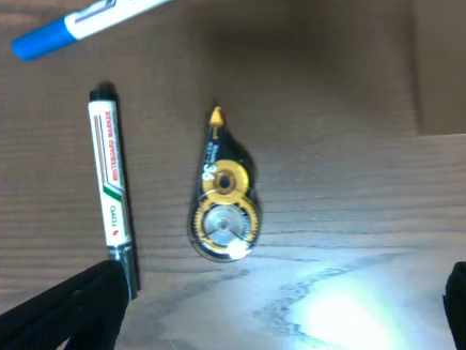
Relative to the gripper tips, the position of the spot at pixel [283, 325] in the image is lower.
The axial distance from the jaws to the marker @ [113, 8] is 16.7 cm.
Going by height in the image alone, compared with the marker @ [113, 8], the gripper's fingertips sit lower.
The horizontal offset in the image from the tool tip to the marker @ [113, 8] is 10.7 cm to the left.
